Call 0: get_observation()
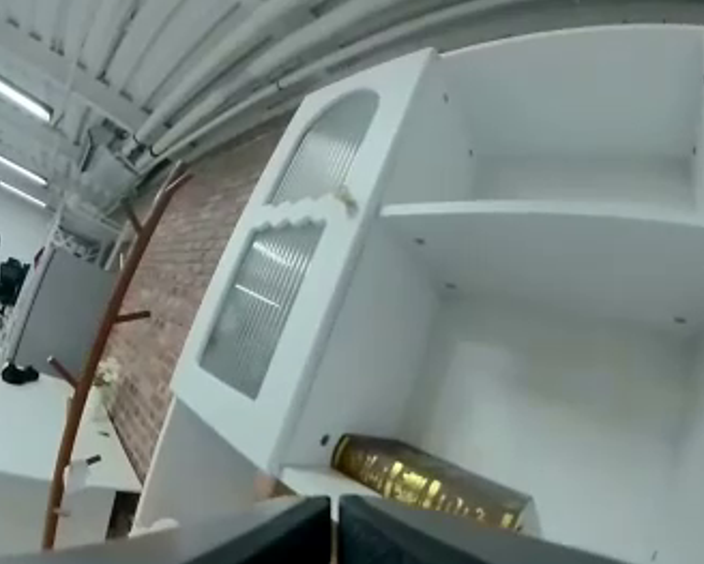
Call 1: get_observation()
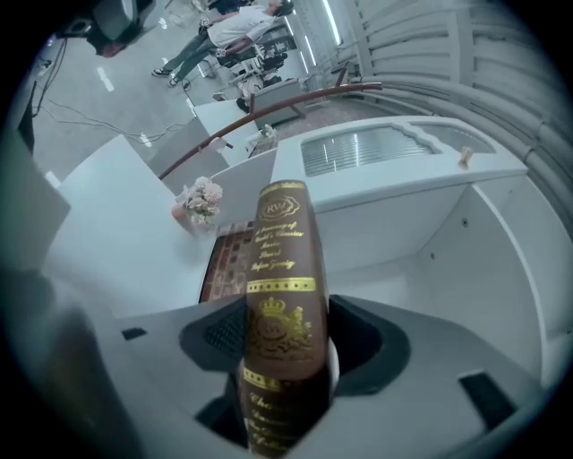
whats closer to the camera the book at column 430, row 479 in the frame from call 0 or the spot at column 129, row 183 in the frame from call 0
the book at column 430, row 479 in the frame from call 0

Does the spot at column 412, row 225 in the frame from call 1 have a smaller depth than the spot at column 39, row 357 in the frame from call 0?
yes

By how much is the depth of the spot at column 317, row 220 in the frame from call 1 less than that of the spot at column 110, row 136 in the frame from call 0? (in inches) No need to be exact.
102 inches

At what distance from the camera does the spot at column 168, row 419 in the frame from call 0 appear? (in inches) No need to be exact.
18 inches

